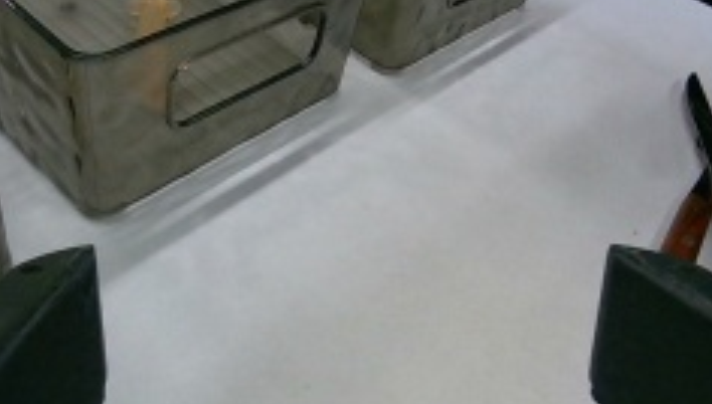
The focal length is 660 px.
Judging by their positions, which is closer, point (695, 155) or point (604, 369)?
point (604, 369)

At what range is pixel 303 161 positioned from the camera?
11.73 inches

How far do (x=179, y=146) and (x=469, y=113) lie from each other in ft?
0.533

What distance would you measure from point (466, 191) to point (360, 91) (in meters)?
0.079

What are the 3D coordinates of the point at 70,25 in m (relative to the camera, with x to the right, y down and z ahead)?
(-0.144, -0.089, 0.322)

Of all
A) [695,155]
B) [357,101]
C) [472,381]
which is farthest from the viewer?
[695,155]

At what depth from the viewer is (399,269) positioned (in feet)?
0.876

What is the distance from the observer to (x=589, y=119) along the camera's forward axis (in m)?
0.374

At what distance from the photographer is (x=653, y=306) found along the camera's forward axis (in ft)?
0.288

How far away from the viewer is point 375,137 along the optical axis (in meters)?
0.321

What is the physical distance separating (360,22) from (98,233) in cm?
18.2

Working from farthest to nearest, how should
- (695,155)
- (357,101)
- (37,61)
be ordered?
(695,155), (357,101), (37,61)

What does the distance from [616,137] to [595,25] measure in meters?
0.119

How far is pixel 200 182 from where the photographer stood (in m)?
0.274

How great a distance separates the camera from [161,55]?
8.48 inches

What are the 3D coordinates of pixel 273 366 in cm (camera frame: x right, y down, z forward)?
(-2.9, 5.7, 22.3)

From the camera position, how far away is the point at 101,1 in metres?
0.343

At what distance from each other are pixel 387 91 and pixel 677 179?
0.510 feet

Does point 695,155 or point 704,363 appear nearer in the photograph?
point 704,363

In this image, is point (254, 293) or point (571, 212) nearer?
point (254, 293)

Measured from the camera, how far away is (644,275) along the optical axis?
8.9 cm

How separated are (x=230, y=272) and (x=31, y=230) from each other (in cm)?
7.7

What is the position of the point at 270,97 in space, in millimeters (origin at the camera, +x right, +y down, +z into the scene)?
(-38, -45, 286)
